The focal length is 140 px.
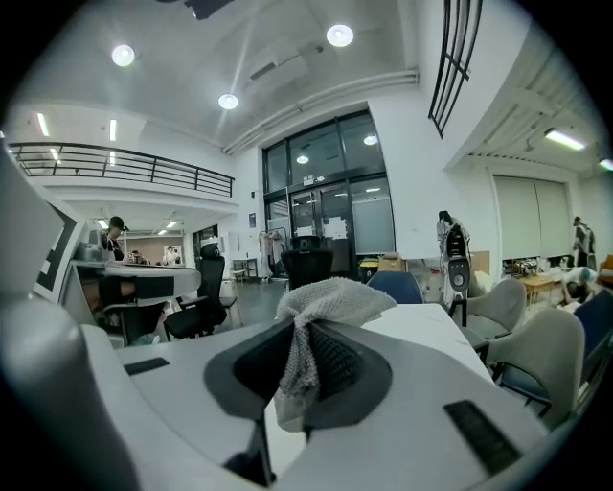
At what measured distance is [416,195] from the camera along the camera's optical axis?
7.603 feet

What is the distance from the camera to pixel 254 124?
3.644 m

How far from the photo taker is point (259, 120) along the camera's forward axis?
11.589 ft

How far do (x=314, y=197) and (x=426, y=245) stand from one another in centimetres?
276.0

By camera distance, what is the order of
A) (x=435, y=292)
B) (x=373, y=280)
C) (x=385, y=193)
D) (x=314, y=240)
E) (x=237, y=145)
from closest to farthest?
(x=373, y=280) → (x=314, y=240) → (x=435, y=292) → (x=385, y=193) → (x=237, y=145)

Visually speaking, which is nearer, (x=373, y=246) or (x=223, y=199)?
(x=373, y=246)

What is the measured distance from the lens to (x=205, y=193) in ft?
11.659

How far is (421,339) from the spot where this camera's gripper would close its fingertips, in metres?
0.476

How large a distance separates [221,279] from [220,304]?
247 mm

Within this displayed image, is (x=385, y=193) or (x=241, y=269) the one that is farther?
(x=241, y=269)

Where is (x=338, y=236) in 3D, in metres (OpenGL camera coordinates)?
(0.837, 0.296, -3.361)

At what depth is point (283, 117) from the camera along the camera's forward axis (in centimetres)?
318.7

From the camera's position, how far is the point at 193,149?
332.4 cm

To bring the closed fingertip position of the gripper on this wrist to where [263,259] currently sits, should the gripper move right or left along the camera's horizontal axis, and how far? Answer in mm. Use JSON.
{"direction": "left", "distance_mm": 1138}

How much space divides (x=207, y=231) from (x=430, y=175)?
7.716m

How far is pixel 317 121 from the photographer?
3236mm

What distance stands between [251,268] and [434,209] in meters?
4.820

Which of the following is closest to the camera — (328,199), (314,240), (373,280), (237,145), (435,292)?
(373,280)

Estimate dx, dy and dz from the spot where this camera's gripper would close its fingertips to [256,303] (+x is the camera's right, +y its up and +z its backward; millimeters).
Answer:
(-902, -1002, -2517)

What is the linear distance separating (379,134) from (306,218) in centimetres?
267.5

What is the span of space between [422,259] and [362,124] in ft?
11.523

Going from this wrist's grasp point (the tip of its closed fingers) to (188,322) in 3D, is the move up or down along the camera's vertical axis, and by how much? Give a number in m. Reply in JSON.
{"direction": "down", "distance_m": 0.594}

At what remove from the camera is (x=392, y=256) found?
7.800 ft

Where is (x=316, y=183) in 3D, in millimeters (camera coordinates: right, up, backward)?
(334, 1648, -3454)

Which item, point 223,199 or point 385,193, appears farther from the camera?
point 223,199

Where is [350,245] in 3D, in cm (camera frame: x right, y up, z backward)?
(108.3, 6.6, -325.3)

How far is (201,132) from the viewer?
3.315 metres
